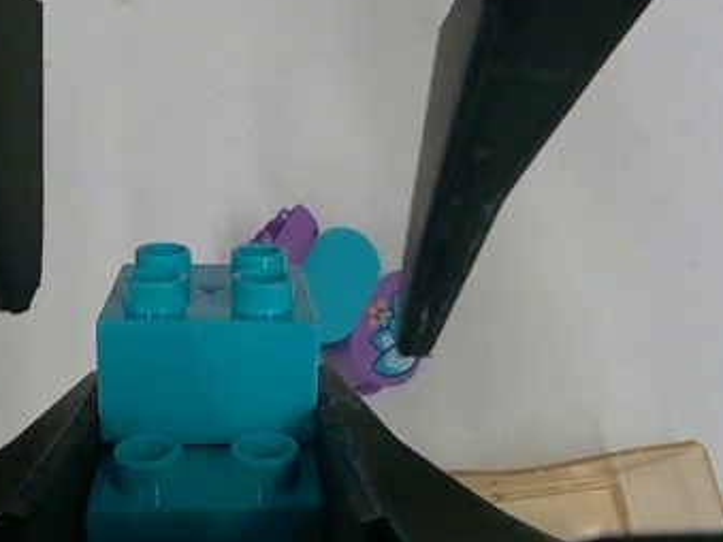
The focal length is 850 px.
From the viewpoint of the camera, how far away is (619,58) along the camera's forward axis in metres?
0.58

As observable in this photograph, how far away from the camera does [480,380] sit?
1.523 ft

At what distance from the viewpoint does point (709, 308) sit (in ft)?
1.73

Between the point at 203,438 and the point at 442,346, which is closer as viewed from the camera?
the point at 203,438

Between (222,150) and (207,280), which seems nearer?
(207,280)

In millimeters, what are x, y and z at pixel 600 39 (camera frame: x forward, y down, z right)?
(102, -27, 27)

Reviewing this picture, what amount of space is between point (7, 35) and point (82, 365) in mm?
296

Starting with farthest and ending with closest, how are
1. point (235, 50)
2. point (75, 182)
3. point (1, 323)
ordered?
point (235, 50) → point (75, 182) → point (1, 323)

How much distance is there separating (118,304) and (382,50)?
0.43 metres

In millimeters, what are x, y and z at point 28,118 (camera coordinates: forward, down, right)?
(142, -27, -58)

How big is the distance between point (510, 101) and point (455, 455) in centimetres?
35.4

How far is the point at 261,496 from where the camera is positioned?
0.368ft

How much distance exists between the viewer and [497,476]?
1.452ft

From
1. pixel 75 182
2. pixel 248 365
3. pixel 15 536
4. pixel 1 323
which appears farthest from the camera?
pixel 75 182

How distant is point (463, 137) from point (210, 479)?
0.06m

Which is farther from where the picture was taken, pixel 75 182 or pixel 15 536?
pixel 75 182

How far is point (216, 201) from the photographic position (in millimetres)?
457

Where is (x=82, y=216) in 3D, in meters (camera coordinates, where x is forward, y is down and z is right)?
(0.431, -0.029, -0.147)

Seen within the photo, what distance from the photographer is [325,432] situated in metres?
0.11

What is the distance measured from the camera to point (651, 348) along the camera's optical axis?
0.50 m

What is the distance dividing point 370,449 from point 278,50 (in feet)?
1.43

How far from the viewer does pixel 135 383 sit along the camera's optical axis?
0.12 meters

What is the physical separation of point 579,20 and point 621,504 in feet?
1.33
